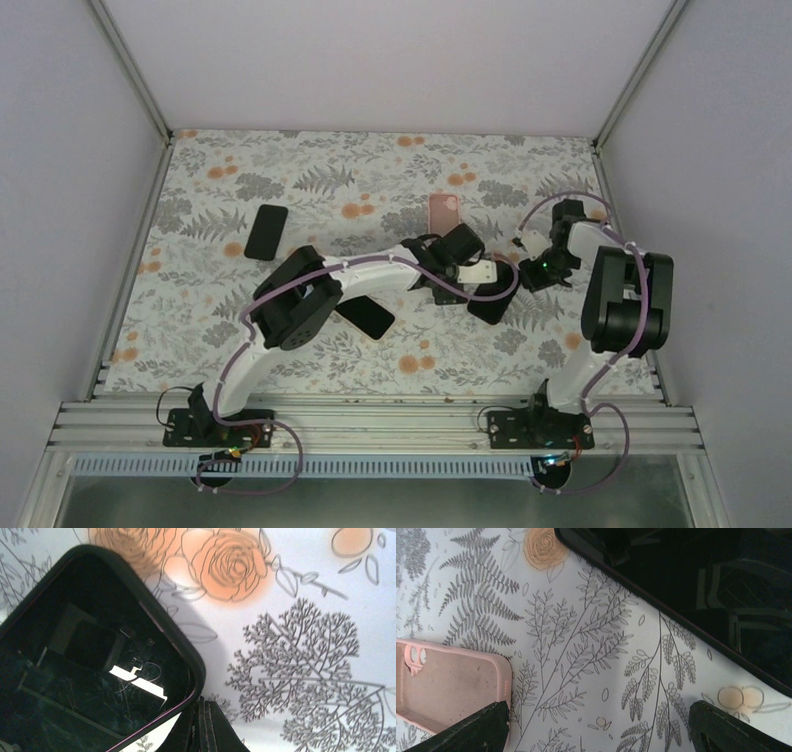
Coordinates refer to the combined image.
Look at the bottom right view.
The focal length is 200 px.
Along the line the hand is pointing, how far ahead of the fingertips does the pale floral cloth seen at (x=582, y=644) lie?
Roughly 3.8 cm
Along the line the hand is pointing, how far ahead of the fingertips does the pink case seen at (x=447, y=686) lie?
Roughly 6.6 cm
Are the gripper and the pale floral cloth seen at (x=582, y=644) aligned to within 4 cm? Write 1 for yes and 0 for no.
1
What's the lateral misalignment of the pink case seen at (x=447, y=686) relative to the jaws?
Left: 13.0 cm
